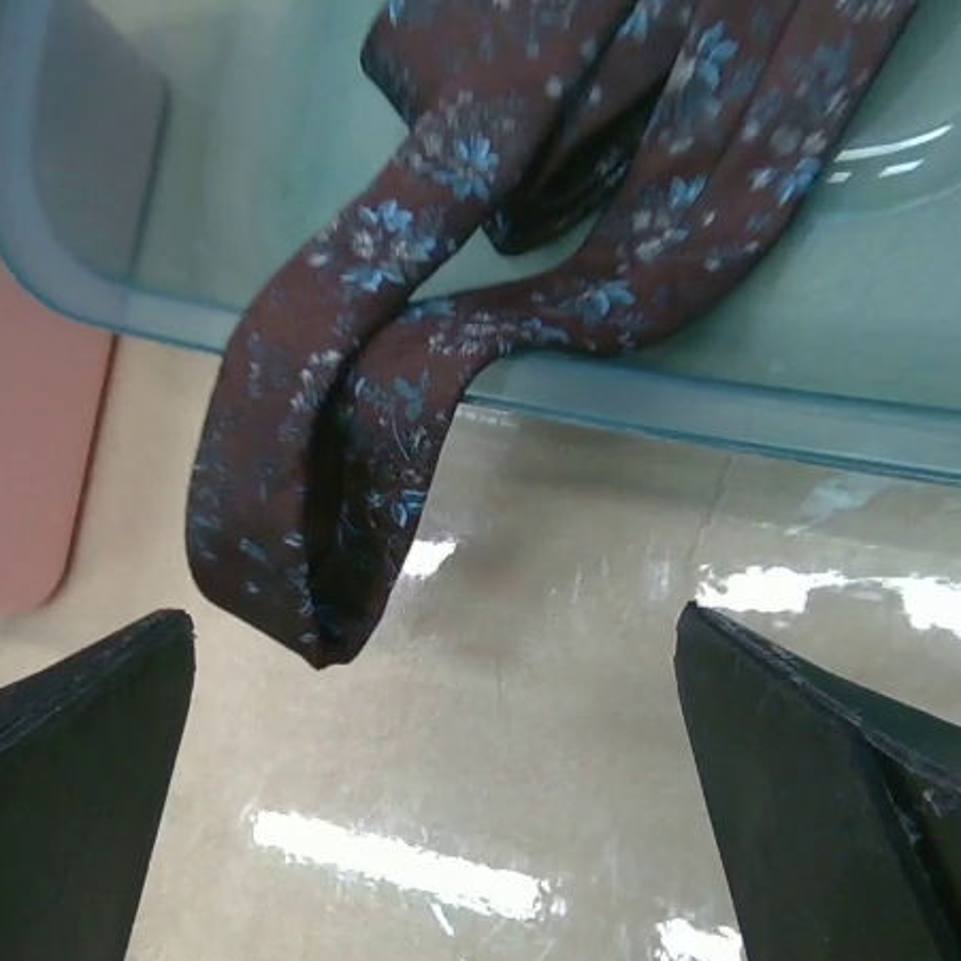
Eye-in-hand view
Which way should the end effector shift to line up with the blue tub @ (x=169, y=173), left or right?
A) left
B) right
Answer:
A) left
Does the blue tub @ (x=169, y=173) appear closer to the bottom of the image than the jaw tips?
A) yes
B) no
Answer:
B) no
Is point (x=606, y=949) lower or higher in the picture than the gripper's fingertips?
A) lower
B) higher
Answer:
A) lower
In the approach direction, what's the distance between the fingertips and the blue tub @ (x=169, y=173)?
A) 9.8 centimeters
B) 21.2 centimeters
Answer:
B) 21.2 centimeters
